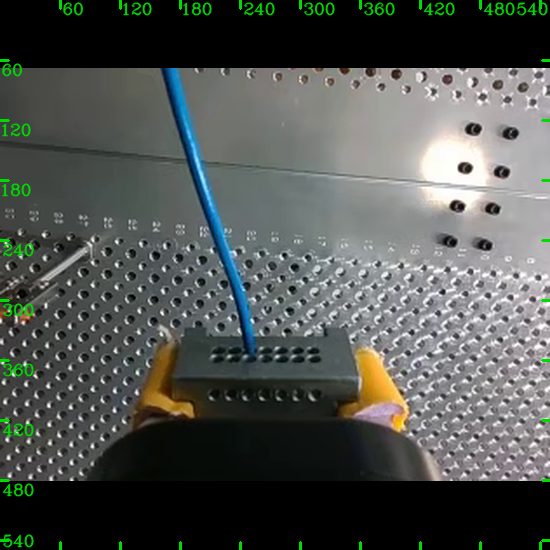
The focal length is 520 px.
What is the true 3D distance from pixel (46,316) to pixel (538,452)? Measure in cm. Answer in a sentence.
Pixel (538,452) lies at a distance from pixel (46,316) of about 47.8 cm.

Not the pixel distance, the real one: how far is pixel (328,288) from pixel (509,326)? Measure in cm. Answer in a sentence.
A string stretched from pixel (328,288) to pixel (509,326) would measure 16.6 cm.

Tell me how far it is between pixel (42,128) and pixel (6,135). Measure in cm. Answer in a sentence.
The distance of pixel (42,128) from pixel (6,135) is about 3.0 cm.

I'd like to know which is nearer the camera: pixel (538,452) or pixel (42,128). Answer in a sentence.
Of pixel (538,452) and pixel (42,128), the shallower in depth is pixel (42,128).

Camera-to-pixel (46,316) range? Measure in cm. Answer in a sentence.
The camera depth at pixel (46,316) is 45.5 cm.

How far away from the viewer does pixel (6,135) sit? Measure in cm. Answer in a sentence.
In camera coordinates, pixel (6,135) has a depth of 41.2 cm.

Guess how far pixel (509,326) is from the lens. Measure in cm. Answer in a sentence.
Relative to the camera, pixel (509,326) sits at a depth of 47.4 cm.

